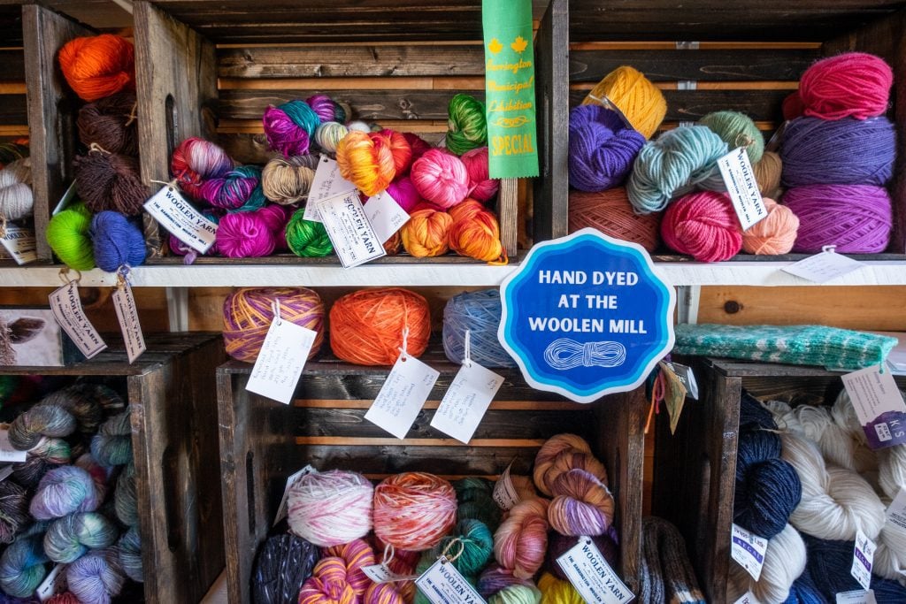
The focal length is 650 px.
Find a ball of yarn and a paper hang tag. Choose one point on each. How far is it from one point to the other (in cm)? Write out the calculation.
Ball of yarn: at (838, 151), depth ≈ 74.6 cm
Paper hang tag: at (742, 187), depth ≈ 72.1 cm
Offset across the image ≈ 12.9 cm
Depth offset = 74.6 - 72.1 = 2.5 cm
Total distance = √(offset across the image² + depth offset²) = √(12.9² + 2.5²) = 13.1 cm
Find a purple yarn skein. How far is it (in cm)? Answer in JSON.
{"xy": [600, 149], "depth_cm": 74.0}
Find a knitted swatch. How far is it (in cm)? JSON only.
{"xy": [786, 345], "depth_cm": 76.8}
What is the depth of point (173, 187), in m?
0.787
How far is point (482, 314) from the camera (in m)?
0.774
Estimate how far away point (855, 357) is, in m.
0.742
